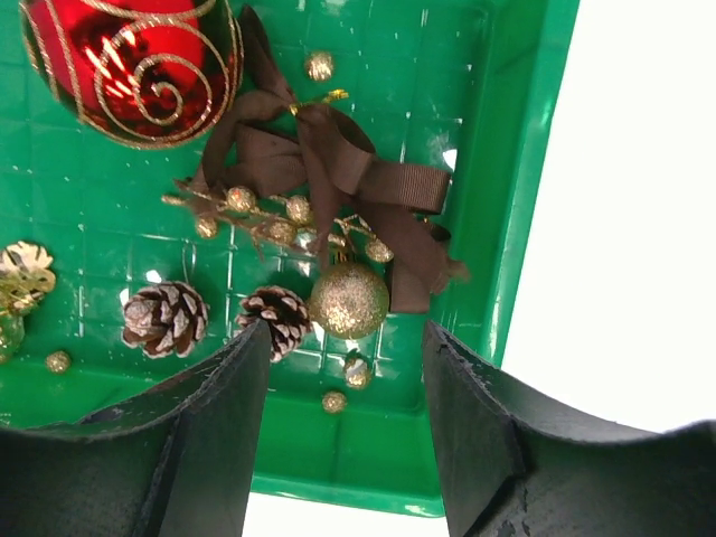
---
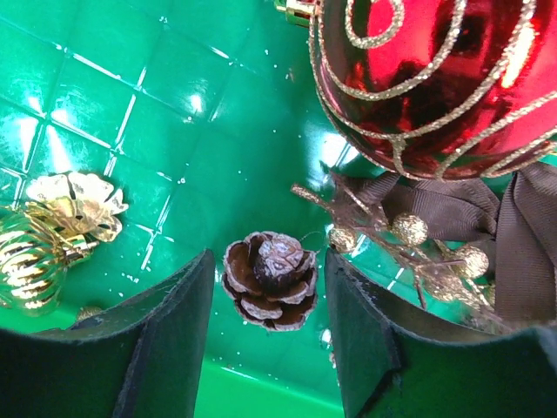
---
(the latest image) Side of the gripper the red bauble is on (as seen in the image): right
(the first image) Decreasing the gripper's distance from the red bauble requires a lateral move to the left.
